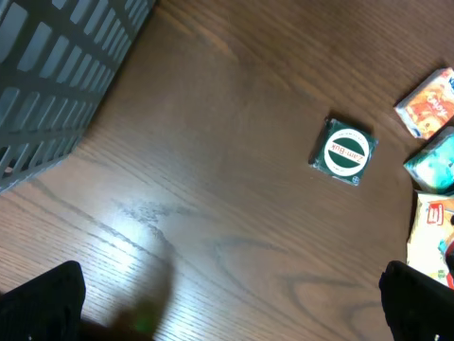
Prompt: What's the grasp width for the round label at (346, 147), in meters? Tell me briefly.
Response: About 0.053 metres, judging by the image.

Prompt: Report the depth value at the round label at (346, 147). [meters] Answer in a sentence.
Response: It's roughly 0.362 metres from the lens.

